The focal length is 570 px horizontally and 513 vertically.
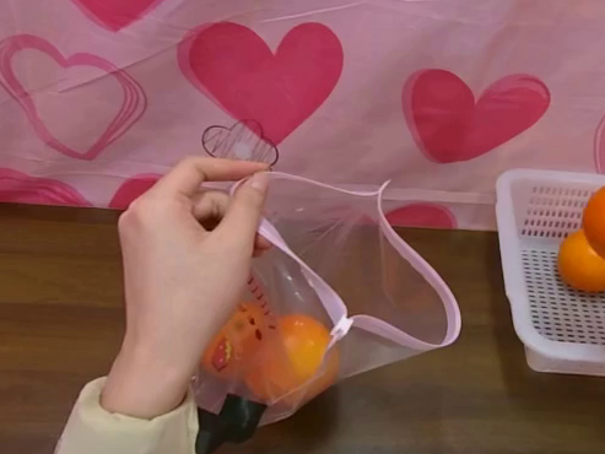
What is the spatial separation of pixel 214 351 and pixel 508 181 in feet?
1.162

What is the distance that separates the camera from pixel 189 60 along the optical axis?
576 mm

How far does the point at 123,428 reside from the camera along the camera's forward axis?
311 millimetres

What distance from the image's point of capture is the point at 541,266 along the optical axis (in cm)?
63.7

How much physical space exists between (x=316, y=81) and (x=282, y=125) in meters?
0.070

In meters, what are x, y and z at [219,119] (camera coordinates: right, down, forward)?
(-0.085, -0.129, 0.631)

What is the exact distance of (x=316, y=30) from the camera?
537 mm

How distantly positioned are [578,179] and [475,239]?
0.152 metres

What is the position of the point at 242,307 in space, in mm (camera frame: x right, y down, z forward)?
(-42, 66, 449)

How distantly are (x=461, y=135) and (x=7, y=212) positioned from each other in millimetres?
565

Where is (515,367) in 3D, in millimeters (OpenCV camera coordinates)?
(216, 160, 558)

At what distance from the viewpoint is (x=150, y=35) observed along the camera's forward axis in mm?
545

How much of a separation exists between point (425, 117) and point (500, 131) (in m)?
0.087

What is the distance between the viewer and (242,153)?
0.650m

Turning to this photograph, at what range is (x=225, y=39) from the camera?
0.555 metres

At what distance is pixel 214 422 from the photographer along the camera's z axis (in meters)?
0.356

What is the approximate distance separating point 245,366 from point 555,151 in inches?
16.13

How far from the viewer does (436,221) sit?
67.5 cm
